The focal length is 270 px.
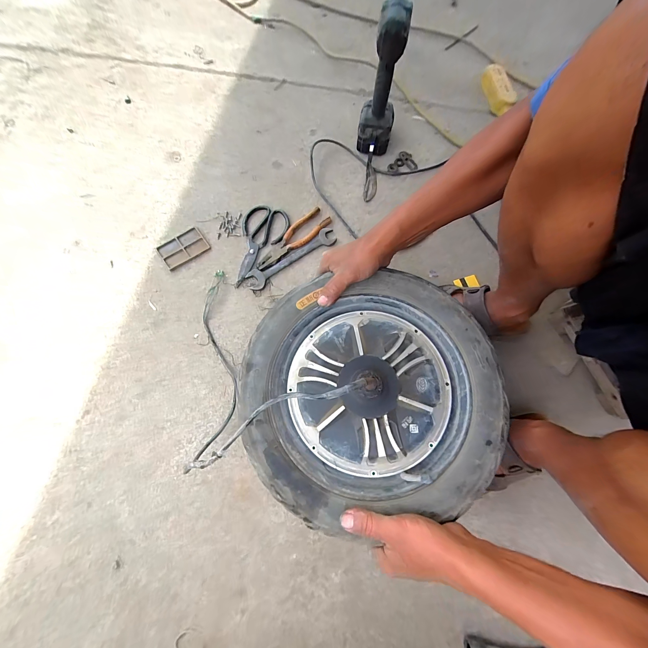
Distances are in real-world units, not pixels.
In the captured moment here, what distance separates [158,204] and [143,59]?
0.386 metres

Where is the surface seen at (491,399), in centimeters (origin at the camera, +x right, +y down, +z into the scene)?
(21.1, 9.5, 34.6)

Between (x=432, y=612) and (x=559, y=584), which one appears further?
(x=432, y=612)

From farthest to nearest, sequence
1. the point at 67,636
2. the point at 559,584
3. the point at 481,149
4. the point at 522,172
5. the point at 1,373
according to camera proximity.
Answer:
the point at 1,373 → the point at 67,636 → the point at 481,149 → the point at 559,584 → the point at 522,172

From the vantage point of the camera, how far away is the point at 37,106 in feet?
2.105

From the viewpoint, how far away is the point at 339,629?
0.408 m

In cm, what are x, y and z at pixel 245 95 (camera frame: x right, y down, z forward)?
(-18.9, -55.0, 66.0)

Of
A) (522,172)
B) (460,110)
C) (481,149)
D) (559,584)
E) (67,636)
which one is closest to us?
(522,172)

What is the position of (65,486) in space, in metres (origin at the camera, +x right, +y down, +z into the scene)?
(-0.423, 0.267, 0.449)

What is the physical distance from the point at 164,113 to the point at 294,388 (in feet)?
2.312

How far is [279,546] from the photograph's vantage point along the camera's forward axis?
1.430ft

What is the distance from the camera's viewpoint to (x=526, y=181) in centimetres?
21.5

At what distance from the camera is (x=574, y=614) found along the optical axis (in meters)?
0.226

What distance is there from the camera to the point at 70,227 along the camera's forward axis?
1.890ft

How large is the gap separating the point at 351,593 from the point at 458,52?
118.1 centimetres

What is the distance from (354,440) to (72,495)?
47.8 cm

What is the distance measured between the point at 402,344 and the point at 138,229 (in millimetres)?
596

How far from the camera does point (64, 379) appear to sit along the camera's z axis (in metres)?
0.508

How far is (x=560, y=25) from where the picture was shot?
0.761 metres

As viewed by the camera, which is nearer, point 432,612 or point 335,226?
point 432,612

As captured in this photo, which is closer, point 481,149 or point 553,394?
point 481,149

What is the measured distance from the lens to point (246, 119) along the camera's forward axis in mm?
659

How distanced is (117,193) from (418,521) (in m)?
0.816
